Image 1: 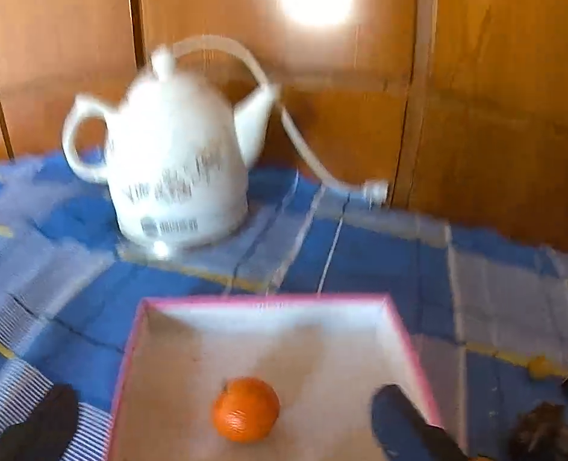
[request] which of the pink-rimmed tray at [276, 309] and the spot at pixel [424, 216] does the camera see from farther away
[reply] spot at pixel [424, 216]
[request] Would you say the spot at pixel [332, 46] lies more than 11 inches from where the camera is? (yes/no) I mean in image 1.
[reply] yes
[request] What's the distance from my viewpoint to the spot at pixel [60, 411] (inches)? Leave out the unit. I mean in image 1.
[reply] 3.1
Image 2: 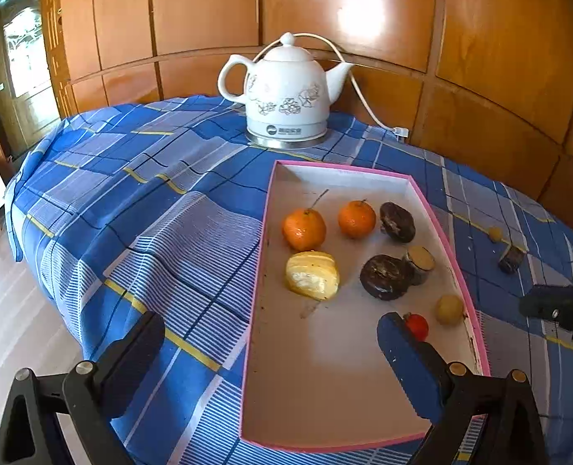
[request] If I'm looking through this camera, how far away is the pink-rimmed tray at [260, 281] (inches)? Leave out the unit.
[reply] 7.9
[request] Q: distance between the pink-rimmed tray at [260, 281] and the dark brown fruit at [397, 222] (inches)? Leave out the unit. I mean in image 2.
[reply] 6.0
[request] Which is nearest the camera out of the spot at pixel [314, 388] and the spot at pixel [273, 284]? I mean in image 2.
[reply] spot at pixel [314, 388]
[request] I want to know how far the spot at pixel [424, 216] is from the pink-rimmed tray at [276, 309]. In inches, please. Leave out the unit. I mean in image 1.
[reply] 11.6
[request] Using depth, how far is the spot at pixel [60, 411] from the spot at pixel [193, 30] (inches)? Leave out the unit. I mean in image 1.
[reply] 19.7
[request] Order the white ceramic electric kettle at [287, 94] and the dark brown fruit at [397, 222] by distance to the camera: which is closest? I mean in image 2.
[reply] dark brown fruit
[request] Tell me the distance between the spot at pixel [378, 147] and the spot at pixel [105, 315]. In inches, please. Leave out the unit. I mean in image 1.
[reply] 15.2
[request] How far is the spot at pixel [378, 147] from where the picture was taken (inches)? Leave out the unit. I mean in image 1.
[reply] 18.7
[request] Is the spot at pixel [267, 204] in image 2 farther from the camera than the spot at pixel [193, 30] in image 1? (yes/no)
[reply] no
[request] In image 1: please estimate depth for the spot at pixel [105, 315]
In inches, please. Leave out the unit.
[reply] 11.1
